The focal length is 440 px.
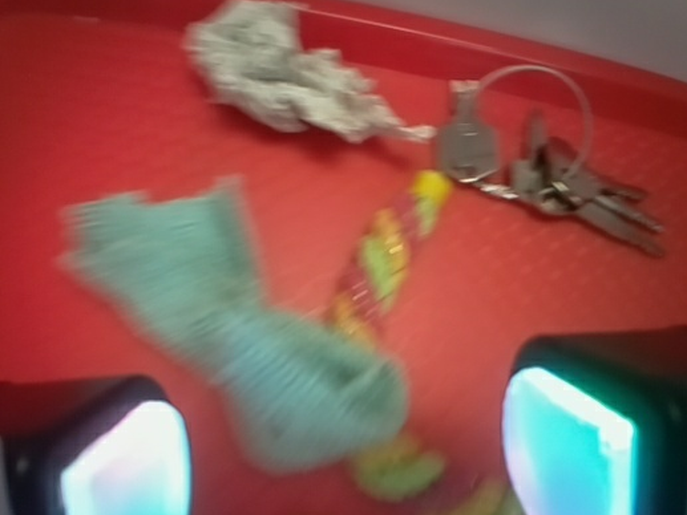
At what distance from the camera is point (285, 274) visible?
14.6 cm

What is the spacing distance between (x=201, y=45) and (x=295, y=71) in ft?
0.120

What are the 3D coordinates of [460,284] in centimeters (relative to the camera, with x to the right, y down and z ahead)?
(4.0, 0.9, 15.1)

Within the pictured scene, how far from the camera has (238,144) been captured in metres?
0.159

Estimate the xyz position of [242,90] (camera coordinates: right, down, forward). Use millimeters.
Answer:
(-34, -56, 144)

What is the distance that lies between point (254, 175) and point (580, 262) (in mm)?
124

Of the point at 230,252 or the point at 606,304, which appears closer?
the point at 230,252

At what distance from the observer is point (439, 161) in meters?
0.163

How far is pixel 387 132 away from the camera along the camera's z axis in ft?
0.493

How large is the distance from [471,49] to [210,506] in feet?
0.611

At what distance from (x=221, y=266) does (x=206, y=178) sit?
45 mm

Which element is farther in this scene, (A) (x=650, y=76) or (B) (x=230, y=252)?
(A) (x=650, y=76)

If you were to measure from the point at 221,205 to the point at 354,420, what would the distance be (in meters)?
0.069

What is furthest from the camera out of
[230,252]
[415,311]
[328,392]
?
[415,311]

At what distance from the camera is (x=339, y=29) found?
0.170 meters

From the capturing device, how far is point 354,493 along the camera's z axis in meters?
0.127

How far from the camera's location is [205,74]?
15.0 cm

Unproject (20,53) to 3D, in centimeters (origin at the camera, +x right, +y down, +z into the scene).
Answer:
(-12.8, -8.1, 16.2)

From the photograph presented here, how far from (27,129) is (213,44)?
0.075 metres

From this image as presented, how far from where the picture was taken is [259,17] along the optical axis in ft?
0.492

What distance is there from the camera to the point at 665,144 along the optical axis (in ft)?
0.600

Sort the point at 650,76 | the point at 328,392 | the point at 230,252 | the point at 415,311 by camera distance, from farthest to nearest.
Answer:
1. the point at 650,76
2. the point at 415,311
3. the point at 230,252
4. the point at 328,392

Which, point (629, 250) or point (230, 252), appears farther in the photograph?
point (629, 250)
